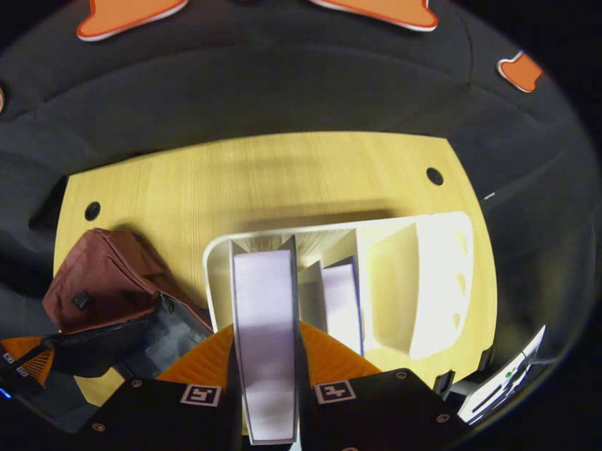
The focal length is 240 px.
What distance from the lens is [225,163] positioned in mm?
457

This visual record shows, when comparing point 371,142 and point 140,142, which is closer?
point 140,142

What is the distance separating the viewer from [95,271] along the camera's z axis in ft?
0.844

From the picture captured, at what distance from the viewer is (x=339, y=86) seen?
27.6 centimetres

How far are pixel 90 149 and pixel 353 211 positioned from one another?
0.556 meters

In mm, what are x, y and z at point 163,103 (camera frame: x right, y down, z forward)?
(-184, -202, 241)

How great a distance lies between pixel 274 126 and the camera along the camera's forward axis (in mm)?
403

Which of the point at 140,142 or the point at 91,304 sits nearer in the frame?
the point at 91,304

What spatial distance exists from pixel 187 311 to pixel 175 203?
0.251 metres

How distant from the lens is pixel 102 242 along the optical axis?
25.9cm

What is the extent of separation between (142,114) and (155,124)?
0.131 ft

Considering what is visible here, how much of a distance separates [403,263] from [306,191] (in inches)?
9.83

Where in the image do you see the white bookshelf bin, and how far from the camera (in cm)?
[430, 282], 25.8 cm

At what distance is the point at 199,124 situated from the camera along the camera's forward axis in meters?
0.326

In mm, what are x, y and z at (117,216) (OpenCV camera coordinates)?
(-405, -27, 395)

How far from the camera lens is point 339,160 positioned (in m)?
0.491

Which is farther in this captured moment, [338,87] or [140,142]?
[140,142]

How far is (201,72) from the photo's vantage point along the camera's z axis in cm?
19.9

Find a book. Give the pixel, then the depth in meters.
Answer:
(264, 325), 0.107 meters
